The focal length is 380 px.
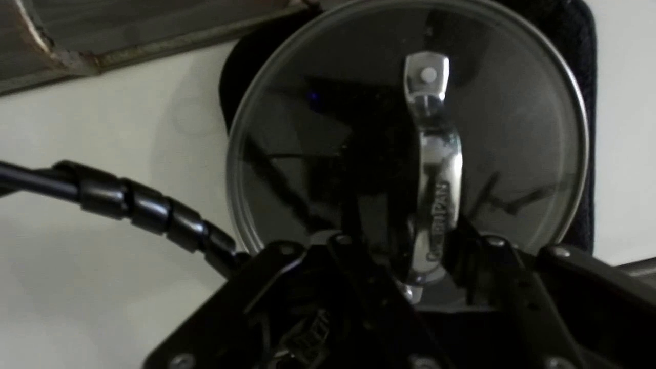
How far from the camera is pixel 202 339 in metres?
0.08

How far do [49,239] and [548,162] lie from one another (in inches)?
10.22

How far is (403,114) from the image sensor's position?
168 millimetres

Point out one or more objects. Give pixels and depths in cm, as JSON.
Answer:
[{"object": "lid", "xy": [378, 139], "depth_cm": 17.5}, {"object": "metal top handle", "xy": [438, 169], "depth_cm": 13.8}]

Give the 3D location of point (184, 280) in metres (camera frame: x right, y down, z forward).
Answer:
(-0.083, 0.054, 0.214)

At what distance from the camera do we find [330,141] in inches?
7.03

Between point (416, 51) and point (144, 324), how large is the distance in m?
0.21

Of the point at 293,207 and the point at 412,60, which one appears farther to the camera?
the point at 293,207

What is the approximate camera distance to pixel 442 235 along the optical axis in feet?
0.48

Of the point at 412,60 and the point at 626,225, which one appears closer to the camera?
the point at 412,60

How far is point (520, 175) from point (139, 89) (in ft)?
0.62

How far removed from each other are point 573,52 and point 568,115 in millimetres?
33

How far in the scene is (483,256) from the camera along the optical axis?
0.391 feet

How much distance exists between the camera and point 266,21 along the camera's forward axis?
0.17 metres

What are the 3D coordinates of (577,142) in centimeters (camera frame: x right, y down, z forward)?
(11.6, -2.1, 17.7)

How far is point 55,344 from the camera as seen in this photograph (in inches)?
8.77

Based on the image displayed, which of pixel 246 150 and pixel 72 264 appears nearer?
pixel 246 150

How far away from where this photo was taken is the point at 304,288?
118 millimetres
